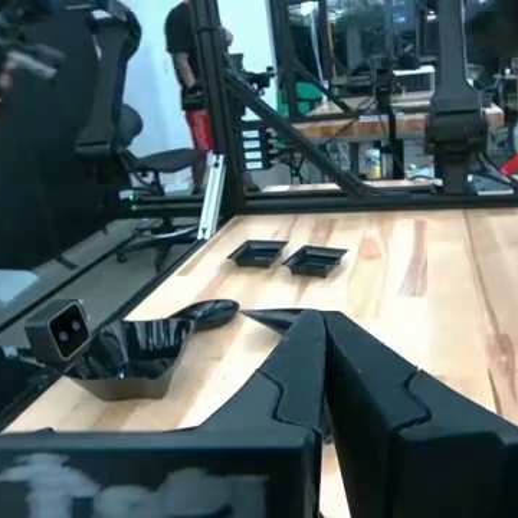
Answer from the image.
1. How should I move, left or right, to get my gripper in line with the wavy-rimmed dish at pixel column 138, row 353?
Left, I think.
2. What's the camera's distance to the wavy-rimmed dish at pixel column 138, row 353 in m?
Estimated at 0.433 m.
